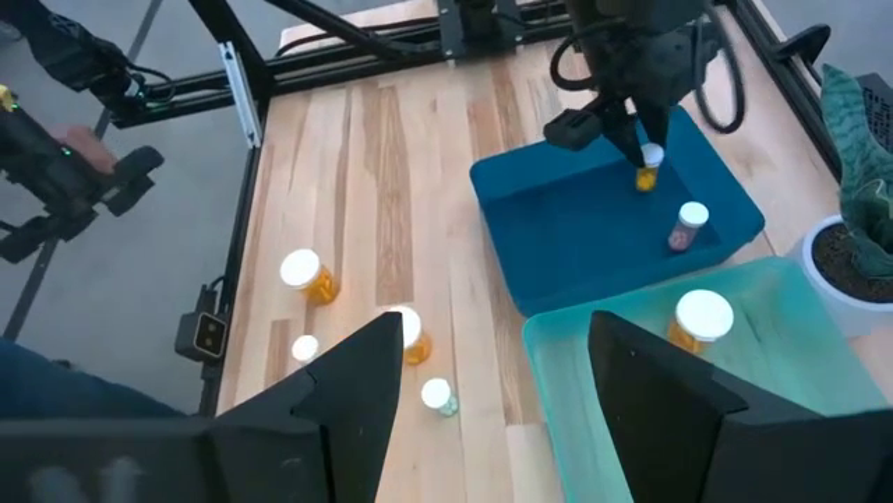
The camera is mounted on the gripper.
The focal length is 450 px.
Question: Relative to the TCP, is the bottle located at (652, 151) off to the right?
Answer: yes

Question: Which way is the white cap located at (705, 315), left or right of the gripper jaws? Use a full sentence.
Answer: The white cap located at (705, 315) is positioned to the gripper's right.

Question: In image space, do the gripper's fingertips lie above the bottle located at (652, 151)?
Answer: No.

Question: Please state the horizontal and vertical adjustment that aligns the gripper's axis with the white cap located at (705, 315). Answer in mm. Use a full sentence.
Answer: In the gripper's own frame, pointing the fingers straight at the white cap located at (705, 315) calls for a shift of 211 millimeters to the right and 131 millimeters down.

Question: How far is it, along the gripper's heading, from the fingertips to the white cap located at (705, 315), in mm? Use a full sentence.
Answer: Measured along the approach axis, the fingertips are short of the white cap located at (705, 315) by 255 millimeters.

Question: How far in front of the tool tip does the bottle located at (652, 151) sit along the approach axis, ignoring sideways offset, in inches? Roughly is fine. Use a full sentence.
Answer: Counting only the direction the gripper points, the bottle located at (652, 151) is ahead of the jaw tips by 16 inches.

